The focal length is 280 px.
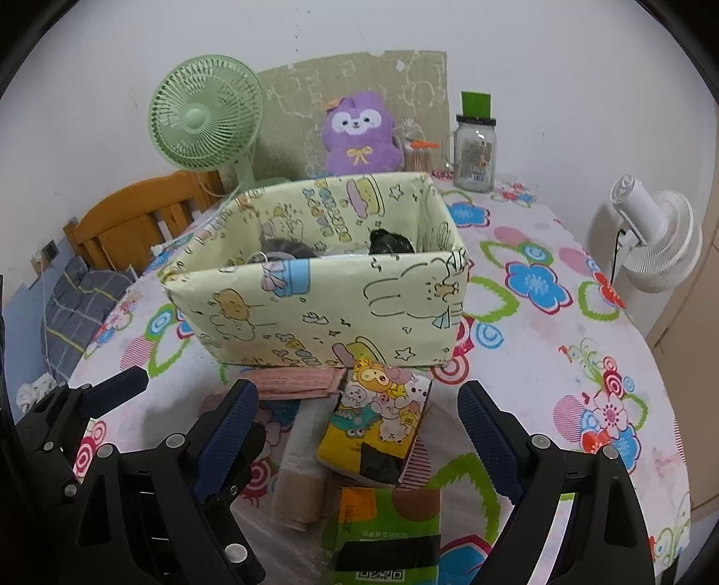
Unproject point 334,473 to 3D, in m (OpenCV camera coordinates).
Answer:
(-0.014, 0.098, 0.144)

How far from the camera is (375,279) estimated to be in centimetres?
13.8

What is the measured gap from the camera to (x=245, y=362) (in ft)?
0.680

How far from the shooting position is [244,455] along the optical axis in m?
0.095

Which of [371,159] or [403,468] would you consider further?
[371,159]

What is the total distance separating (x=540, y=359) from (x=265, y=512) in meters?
0.227

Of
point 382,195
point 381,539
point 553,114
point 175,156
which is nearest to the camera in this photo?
point 381,539

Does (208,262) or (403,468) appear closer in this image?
(403,468)

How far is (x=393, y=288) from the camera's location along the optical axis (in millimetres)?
141

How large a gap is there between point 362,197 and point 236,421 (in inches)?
8.93

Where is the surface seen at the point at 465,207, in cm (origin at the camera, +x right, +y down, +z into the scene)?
(16.8, -15.6, 38.6)

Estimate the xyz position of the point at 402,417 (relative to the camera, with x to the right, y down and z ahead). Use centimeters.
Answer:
(2.6, 6.2, 14.8)

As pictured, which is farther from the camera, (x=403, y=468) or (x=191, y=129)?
(x=191, y=129)

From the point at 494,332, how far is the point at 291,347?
0.162 meters

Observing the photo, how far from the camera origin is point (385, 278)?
0.137 metres

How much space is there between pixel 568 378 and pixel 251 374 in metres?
0.246

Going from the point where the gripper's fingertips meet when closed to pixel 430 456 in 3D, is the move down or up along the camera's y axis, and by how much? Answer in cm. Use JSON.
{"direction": "down", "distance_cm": 5.5}

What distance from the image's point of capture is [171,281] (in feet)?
0.486

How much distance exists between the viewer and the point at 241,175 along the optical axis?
1.539 ft

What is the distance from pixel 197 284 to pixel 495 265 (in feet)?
0.925

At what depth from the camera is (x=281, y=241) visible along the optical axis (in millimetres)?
267

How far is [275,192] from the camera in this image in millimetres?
253

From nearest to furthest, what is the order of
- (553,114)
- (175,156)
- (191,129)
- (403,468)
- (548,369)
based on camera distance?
1. (403,468)
2. (548,369)
3. (191,129)
4. (175,156)
5. (553,114)

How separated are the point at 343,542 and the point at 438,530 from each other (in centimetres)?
4.7

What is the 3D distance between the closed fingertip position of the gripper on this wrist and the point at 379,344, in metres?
0.048

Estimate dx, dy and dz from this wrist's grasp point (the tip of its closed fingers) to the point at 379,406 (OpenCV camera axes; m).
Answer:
(0.011, 0.019, 0.022)

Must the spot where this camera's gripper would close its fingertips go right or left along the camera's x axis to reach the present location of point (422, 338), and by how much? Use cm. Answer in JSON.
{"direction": "right", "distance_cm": 3.9}
